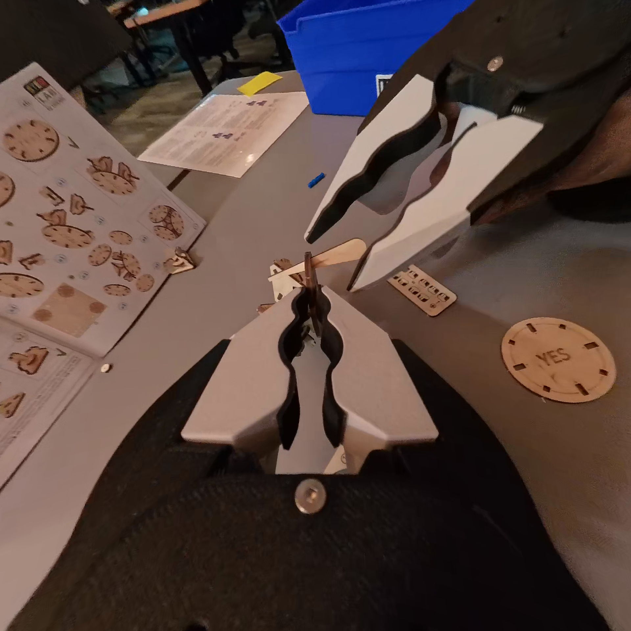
Q1. I want to know how far the small slotted wooden card located at (x=421, y=290) is from the camera. [mm]
A1. Approx. 202 millimeters

Q2. Distance of the yellow note located at (x=259, y=81) from the lens? [mm]
A2. Approx. 520 millimeters

Q3. Length of the straight line joining the short blue peg located at (x=315, y=180) and the flat pale wooden stick located at (x=336, y=254)? [mm]
A3. Approx. 197 millimeters

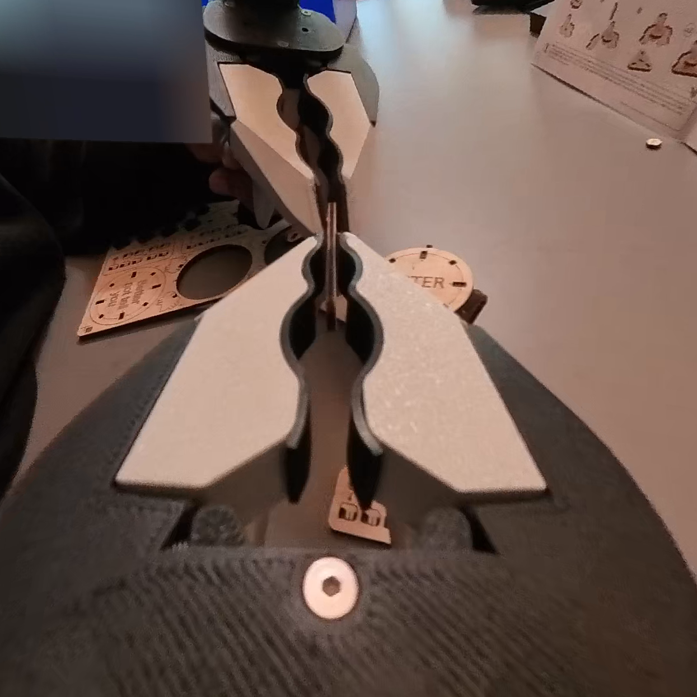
Q4. I want to know how far the spot at pixel (x=644, y=501) is from the camera. [mm]
A4. Approx. 68 millimeters

Q5. Distance of the spot at pixel (x=8, y=183) from the lens? [mm]
A5. Approx. 278 millimeters

Q6. Length of the straight line joining the spot at pixel (x=655, y=169) and the spot at pixel (x=314, y=448)? [mm]
A6. Approx. 271 millimeters

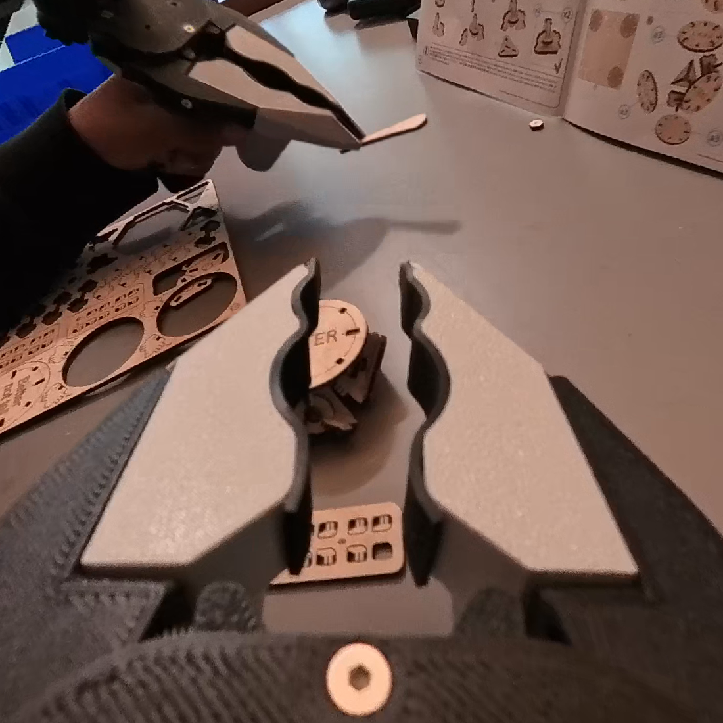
Q7. I want to know how far the punched-out plywood sheet located at (x=114, y=338) is from the camera. [mm]
A7. Approx. 327 millimeters

Q8. Distance of the small slotted wooden plate located at (x=349, y=546) from the lens? [mm]
A8. Approx. 197 millimeters

Q9. Length of the straight line joining the spot at pixel (x=559, y=83) and the small slotted wooden plate located at (x=349, y=546)? [mm]
A9. Approx. 306 millimeters

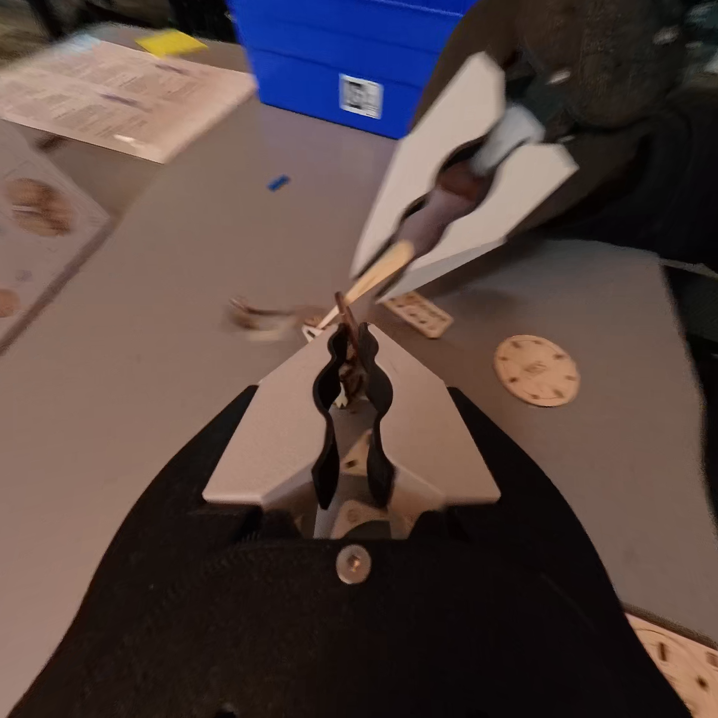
Q10. I want to know how far the counter located at (x=155, y=388) is from the camera. [mm]
A10. Approx. 183 millimeters

Q11. Distance of the spot at pixel (x=463, y=179) from the lens? [mm]
A11. Approx. 188 millimeters

Q12. Length of the straight line joining the spot at pixel (x=463, y=179) and the counter located at (x=155, y=388)? [mm]
A12. Approx. 229 millimeters

